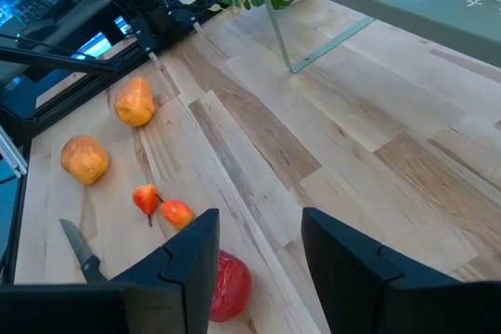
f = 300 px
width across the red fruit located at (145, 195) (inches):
1.1
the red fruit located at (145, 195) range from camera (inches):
13.9
